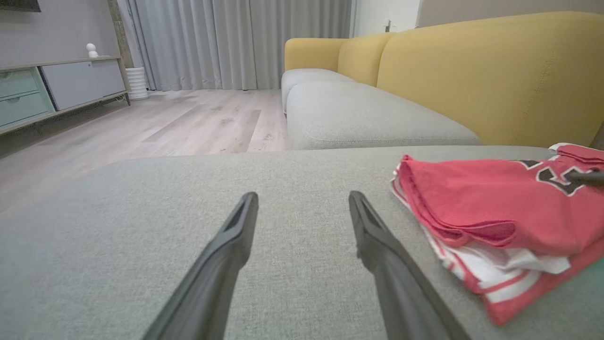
what's the real distance pixel (498, 29) to the garment at (495, 213)
Approximately 79.9cm

What's the camera's distance to the garment at (495, 213)?
Approximately 20.8cm

Depth-wise, pixel (125, 22) or pixel (325, 146): which comes first?
Pixel (325, 146)

What's the camera depth reading for pixel (169, 176)?
Approximately 34.4cm

